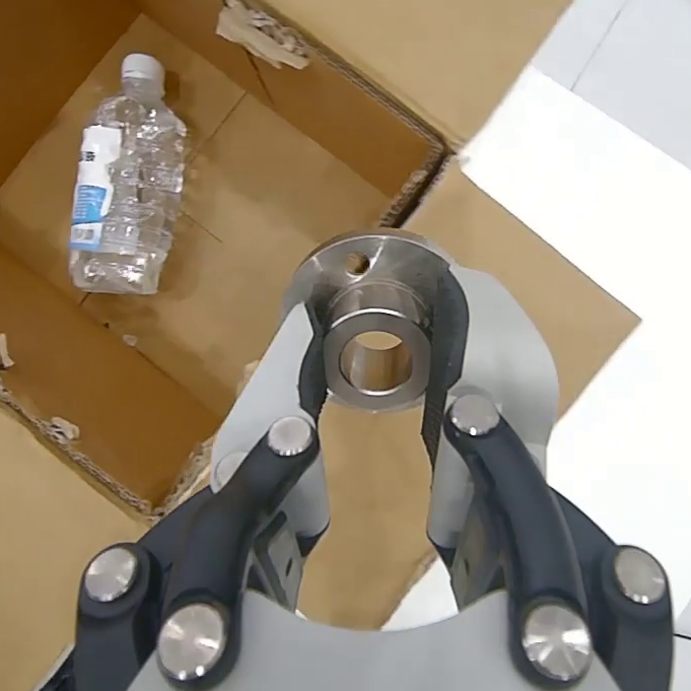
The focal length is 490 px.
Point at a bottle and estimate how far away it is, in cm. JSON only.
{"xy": [134, 141], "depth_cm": 35.6}
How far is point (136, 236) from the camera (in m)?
0.353
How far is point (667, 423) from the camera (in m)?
0.397
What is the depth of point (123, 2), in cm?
37.5
